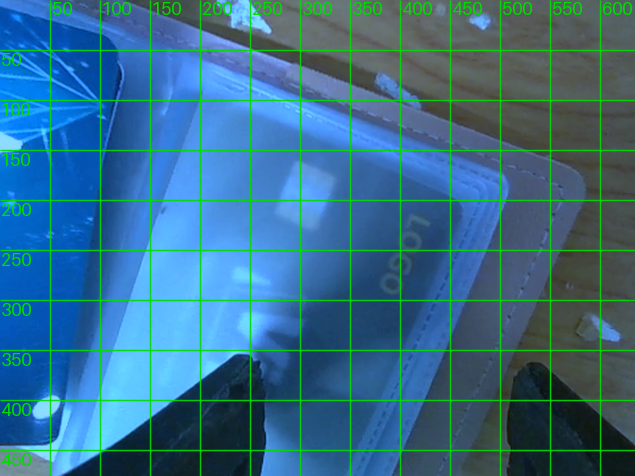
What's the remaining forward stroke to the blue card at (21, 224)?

0.4 inches

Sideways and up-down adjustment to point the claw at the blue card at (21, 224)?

2.7 inches left / 1.1 inches up

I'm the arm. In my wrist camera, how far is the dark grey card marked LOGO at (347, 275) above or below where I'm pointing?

0.5 inches up

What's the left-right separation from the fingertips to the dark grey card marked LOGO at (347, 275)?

0.4 inches left

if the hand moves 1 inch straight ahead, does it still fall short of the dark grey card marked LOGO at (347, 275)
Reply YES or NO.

NO

